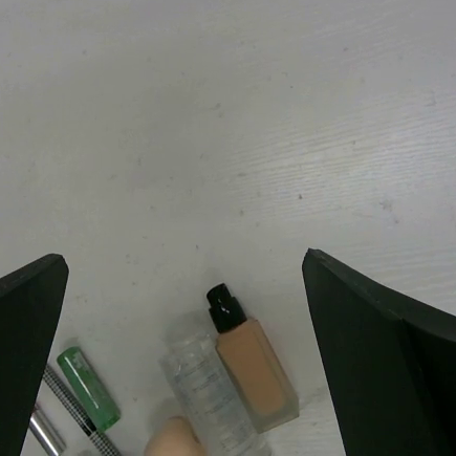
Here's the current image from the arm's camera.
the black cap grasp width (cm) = 2.2
